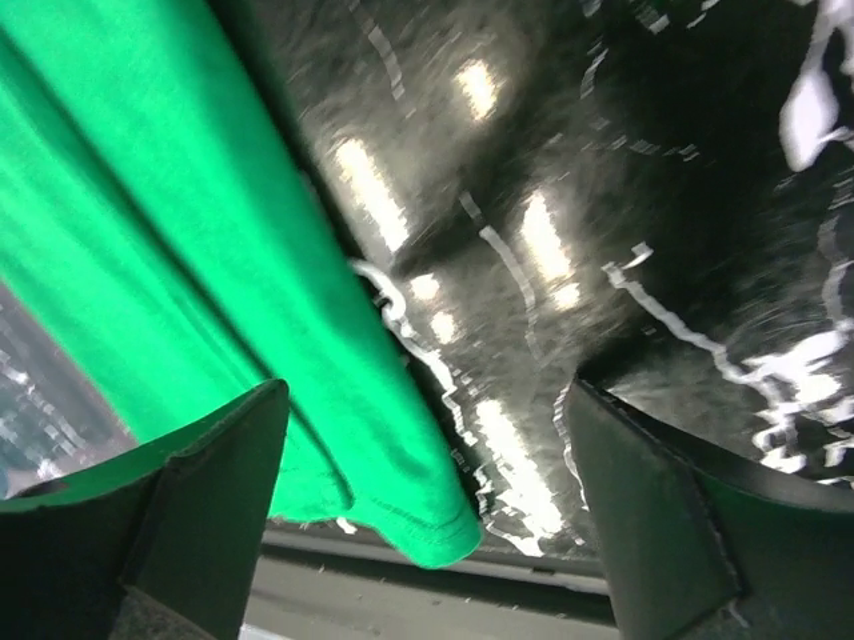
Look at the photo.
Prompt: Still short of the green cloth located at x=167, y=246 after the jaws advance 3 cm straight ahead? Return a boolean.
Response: True

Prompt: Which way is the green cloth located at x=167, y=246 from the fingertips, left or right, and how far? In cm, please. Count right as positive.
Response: -9.0

